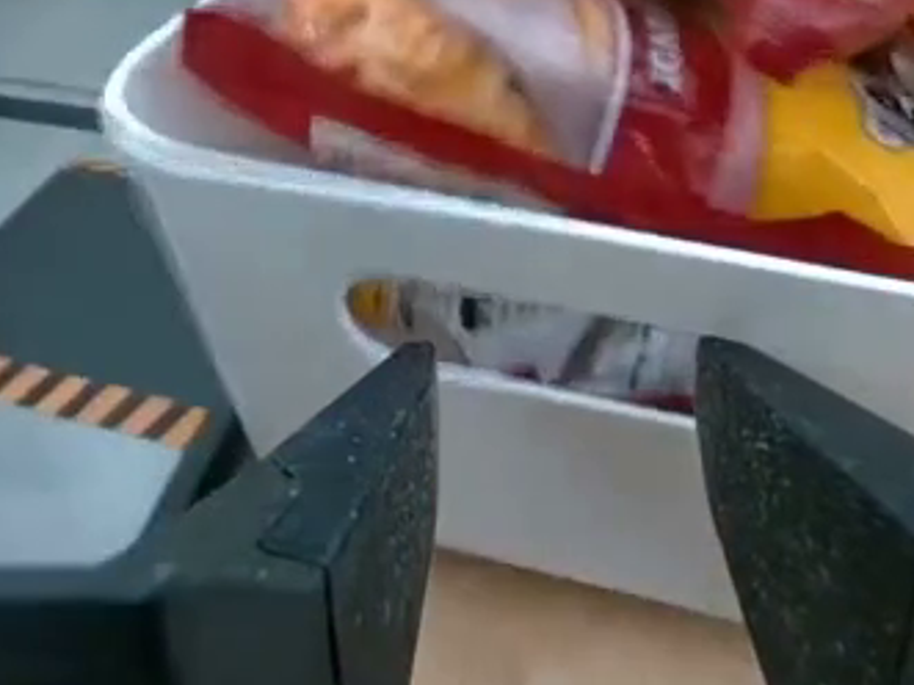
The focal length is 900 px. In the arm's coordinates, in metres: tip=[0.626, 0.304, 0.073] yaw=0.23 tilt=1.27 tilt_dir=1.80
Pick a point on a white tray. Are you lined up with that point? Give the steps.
White tray: at (705, 283)
Spot straight below the gripper: (539, 663)
Gap right in the picture ≈ 0.017 m
Gap up in the picture ≈ 0.006 m
Picture right, in the arm's axes = (cos(yaw), sin(yaw)) = (cos(0.23), sin(0.23)) = (0.974, 0.228)
Picture up, in the arm's axes = (-sin(yaw), cos(yaw)) = (-0.228, 0.974)
Move = gap right * picture right + gap up * picture up = 0.017 * (0.974, 0.228) + 0.006 * (-0.228, 0.974) = (0.015, 0.010) m
New position = tip + move = (0.626, 0.304) + (0.015, 0.010) = (0.641, 0.314) m
Distance to move = sqrt(0.015^2 + 0.010^2) = 0.018 m
Lined up (within 0.02 m)? 0.018 < 0.02, so yes
